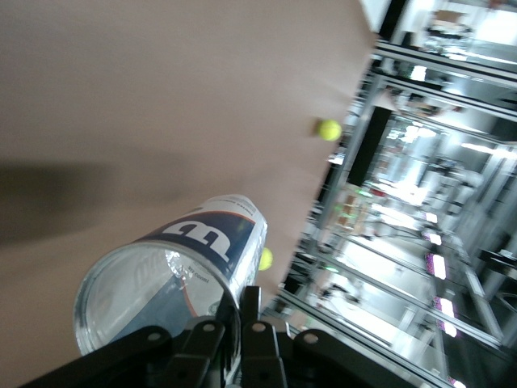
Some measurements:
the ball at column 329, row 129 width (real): 7.1 cm.
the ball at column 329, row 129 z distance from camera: 98.6 cm.
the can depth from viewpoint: 18.9 cm.
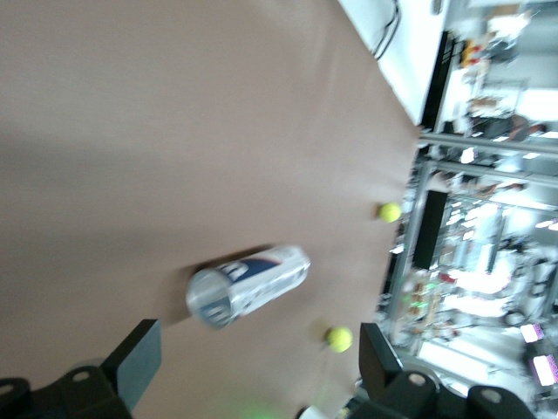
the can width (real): 7.2 cm.
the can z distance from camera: 41.9 cm.
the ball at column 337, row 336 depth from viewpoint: 97.3 cm.
